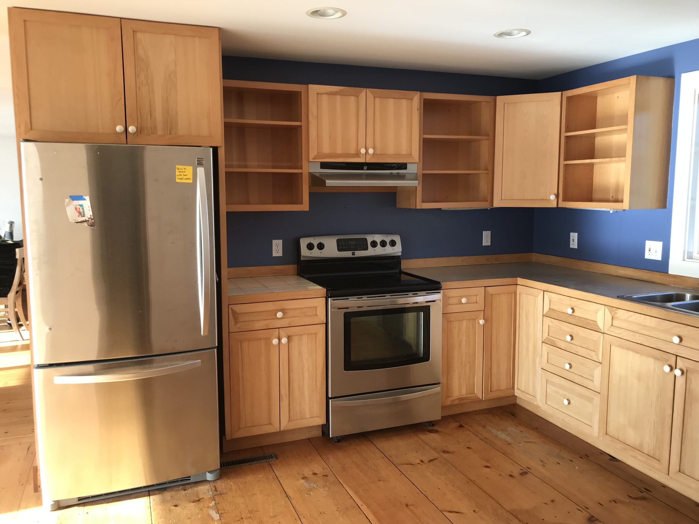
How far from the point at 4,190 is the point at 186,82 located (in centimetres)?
803

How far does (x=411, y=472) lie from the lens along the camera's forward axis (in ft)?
9.32

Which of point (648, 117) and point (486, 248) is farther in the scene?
point (486, 248)

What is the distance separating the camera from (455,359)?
345cm

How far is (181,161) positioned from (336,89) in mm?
1142

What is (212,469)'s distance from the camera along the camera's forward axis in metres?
2.78

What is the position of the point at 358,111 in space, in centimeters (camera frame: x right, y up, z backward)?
(6, 92, -332)

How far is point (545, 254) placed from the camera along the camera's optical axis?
4.16m

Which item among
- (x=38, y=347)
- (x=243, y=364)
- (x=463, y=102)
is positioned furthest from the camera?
(x=463, y=102)

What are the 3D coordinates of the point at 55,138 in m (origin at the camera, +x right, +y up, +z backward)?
(-1.33, 0.56, -2.45)

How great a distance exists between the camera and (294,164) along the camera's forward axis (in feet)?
11.3

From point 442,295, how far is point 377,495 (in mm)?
1250

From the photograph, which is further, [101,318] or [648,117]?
[648,117]

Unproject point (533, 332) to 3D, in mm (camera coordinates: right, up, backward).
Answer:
(1156, -445, -3416)

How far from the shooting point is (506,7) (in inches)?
97.0

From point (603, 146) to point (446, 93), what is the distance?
106 cm

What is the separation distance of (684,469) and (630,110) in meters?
1.87

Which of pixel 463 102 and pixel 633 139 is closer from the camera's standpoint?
pixel 633 139

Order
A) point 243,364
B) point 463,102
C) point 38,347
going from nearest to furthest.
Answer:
point 38,347, point 243,364, point 463,102

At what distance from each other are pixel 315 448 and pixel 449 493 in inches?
32.7

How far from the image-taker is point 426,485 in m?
2.71

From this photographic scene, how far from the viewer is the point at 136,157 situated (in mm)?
2469

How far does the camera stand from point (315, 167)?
10.7ft
